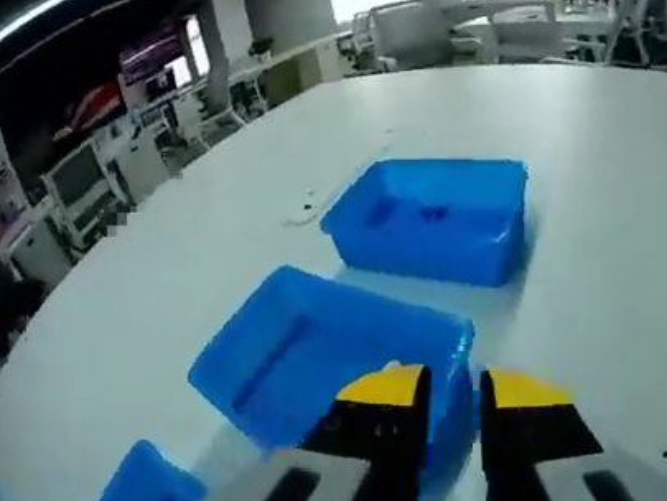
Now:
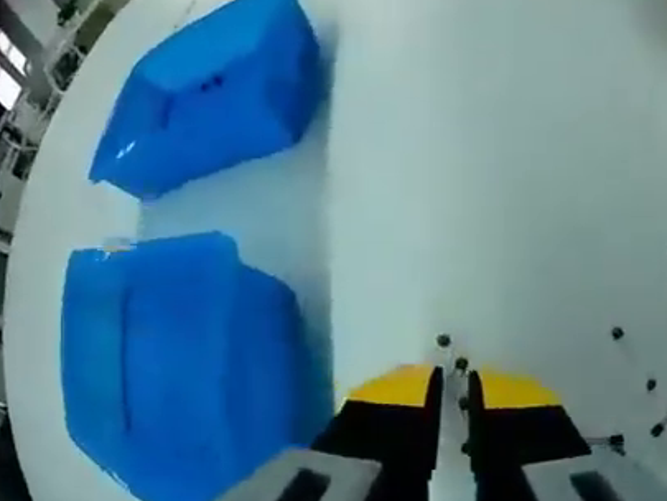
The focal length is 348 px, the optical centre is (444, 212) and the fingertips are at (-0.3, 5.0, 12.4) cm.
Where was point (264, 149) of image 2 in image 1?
[472, 279]
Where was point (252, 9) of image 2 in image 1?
[489, 177]
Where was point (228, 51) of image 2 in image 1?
[459, 197]
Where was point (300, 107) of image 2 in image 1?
[505, 268]
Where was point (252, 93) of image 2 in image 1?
[475, 240]
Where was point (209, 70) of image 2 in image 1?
[437, 201]
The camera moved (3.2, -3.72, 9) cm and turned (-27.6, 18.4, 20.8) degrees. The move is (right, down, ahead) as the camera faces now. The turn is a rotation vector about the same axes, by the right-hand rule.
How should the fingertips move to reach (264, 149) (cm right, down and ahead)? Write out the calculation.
Same point in image 1: (472, 279)
Lens distortion: too large to triangulate
Estimated depth ≈ 17.2 cm
Right of the camera ≈ -10.0 cm
Down from the camera ≈ -3.5 cm
From the fingertips = (right, down, depth) - fingertips = (-10.0, -3.5, 17.2) - (-0.3, 5.0, 12.4) = (-9.7, -8.5, 4.8) cm
Would closing now pinch that exact spot? no
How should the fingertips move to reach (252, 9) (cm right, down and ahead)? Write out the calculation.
Same point in image 1: (489, 177)
Lens distortion: too large to triangulate
Estimated depth ≈ 18.3 cm
Right of the camera ≈ -13.3 cm
Down from the camera ≈ -14.1 cm
From the fingertips = (right, down, depth) - fingertips = (-13.3, -14.1, 18.3) - (-0.3, 5.0, 12.4) = (-13.0, -19.1, 5.9) cm
Would closing now pinch that exact spot? no
